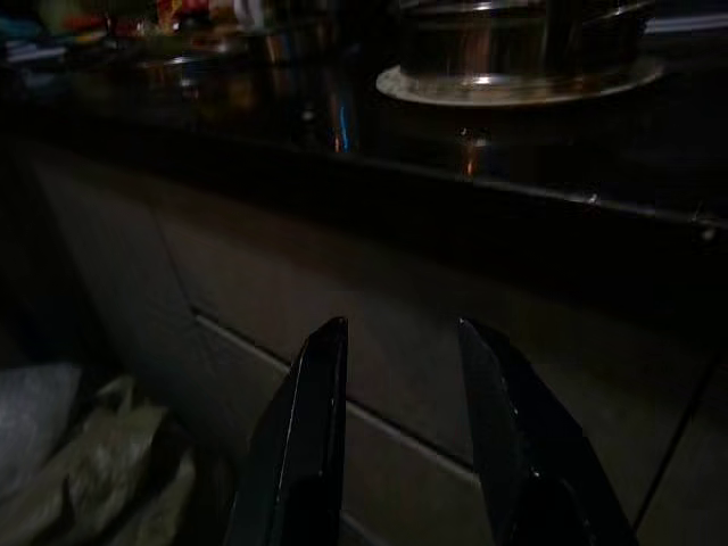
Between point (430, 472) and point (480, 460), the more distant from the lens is point (430, 472).
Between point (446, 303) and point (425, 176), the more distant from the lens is point (446, 303).
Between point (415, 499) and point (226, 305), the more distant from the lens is point (226, 305).
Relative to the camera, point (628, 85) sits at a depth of 248 mm.
